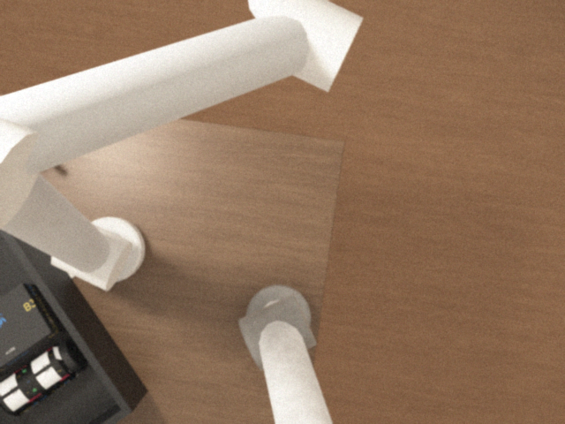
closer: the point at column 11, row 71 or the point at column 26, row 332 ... The point at column 26, row 332.
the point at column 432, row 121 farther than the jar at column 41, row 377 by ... 101.4 cm.
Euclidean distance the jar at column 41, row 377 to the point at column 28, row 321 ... 9.1 cm.
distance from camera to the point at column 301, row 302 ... 110.4 cm.
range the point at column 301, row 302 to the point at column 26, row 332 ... 42.3 cm.
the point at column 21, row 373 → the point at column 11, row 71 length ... 127.4 cm.
